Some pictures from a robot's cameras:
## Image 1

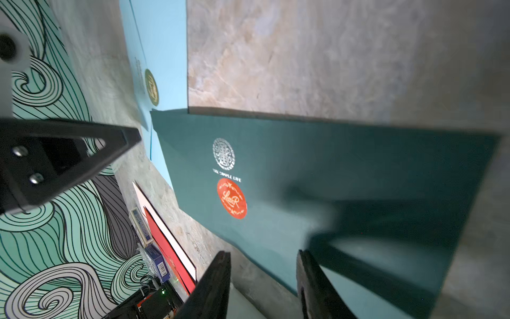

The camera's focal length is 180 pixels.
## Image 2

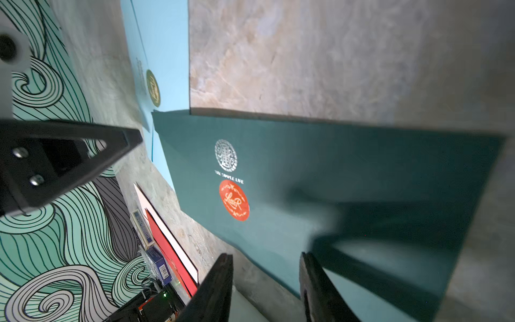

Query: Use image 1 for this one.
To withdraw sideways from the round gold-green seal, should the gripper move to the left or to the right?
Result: Right.
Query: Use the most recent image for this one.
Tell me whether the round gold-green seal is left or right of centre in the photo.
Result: Left.
